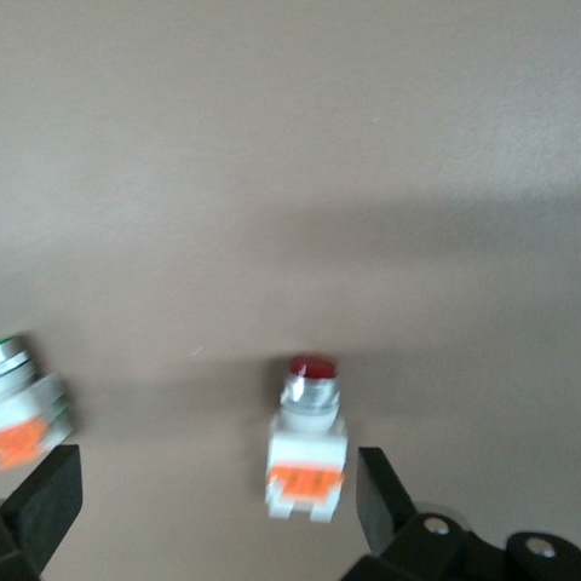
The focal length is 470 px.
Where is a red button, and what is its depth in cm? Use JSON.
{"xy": [309, 442], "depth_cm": 22.5}
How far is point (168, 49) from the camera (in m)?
0.222
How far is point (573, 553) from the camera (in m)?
0.094
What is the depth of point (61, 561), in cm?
27.8
